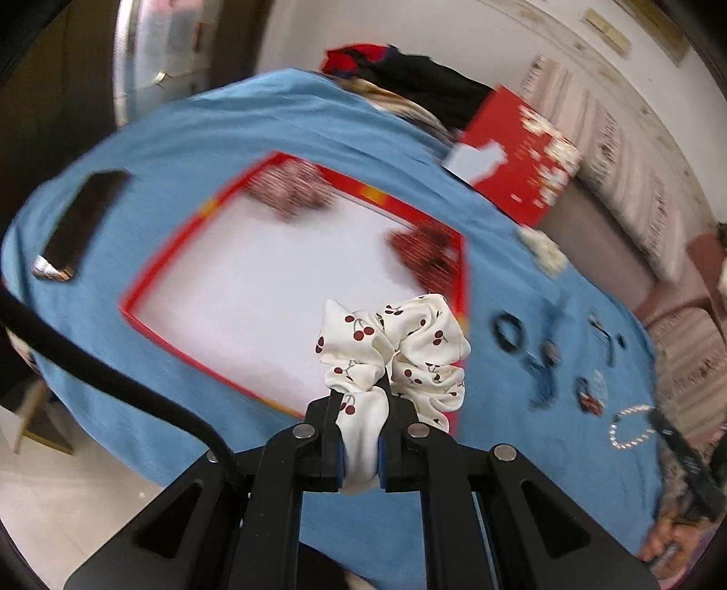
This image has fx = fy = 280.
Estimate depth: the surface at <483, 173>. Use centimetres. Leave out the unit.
47.9
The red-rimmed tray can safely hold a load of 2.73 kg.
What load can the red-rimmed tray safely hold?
It can safely hold 2.73 kg.
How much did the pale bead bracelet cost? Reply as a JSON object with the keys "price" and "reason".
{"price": null, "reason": "The photo doesn't show what the bracelet cost."}
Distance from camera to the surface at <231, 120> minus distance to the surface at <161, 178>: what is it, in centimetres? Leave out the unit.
10.3
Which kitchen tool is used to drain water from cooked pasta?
A colander
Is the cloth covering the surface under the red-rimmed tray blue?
Yes, the cloth under the tray is blue.
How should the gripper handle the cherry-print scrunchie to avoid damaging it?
Hold it gently by its bunched fabric, without pulling hard enough to overstretch or tear it.
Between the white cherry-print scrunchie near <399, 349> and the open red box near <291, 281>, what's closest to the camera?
white cherry-print scrunchie
